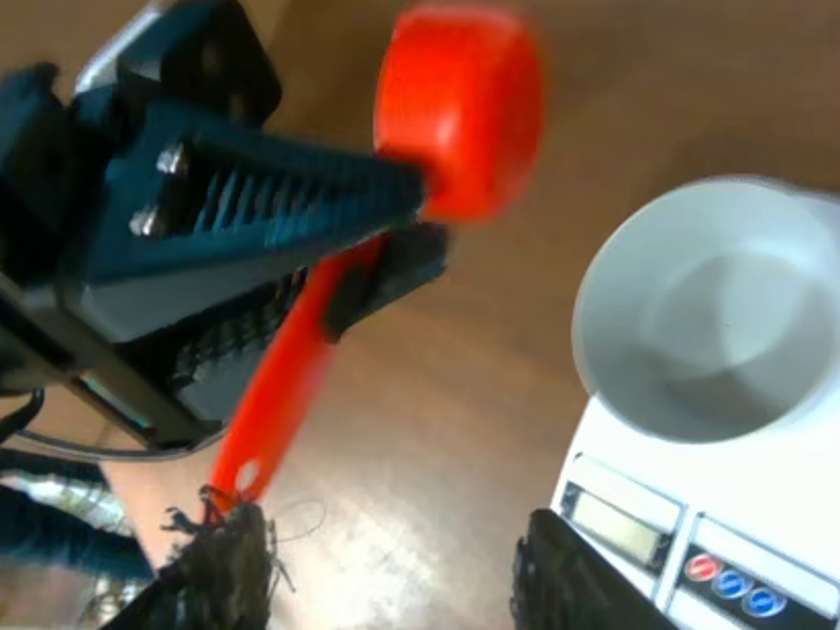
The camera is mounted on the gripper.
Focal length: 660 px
[INFO] distance, fingertips to the scale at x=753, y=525 (m): 0.27
